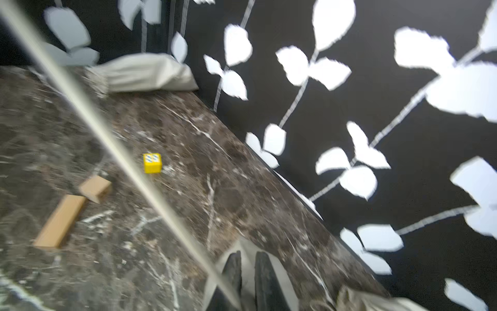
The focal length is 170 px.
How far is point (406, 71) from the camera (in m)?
0.311
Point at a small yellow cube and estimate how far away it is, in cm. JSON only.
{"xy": [152, 161], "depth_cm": 36.3}
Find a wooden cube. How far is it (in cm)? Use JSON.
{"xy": [95, 188], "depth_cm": 29.2}
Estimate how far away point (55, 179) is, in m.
0.301
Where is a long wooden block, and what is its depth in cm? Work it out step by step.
Position in the image: (61, 220)
Edge pixels: (50, 216), (69, 228)
Apparent size = √((69 - 50)² + (228 - 216)²) = 22 px
Actual size ≈ 3.3 cm
Depth = focal length × actual size / apparent size = 170 × 3.3 / 22 = 25.5 cm
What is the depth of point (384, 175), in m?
0.390
